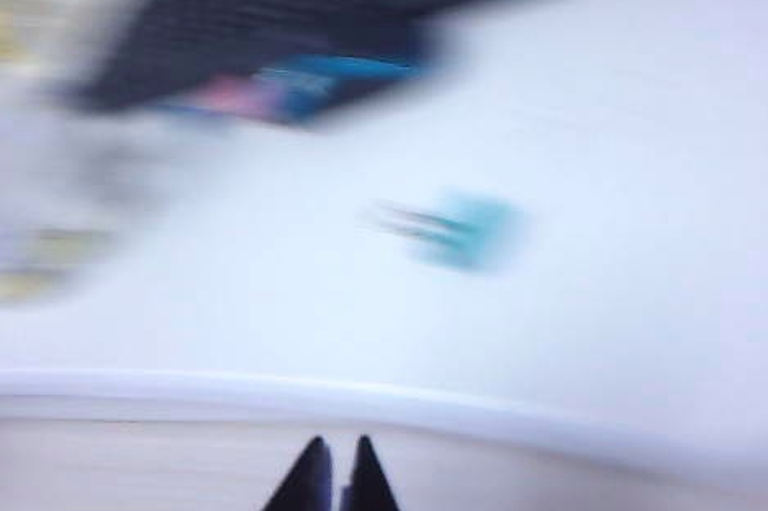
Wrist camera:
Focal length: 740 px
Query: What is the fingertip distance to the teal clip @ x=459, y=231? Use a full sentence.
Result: The distance separating the teal clip @ x=459, y=231 from the fingertips is 170 mm.
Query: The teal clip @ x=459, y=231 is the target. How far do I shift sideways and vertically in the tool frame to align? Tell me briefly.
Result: Shift 21 mm to the right and 79 mm down.
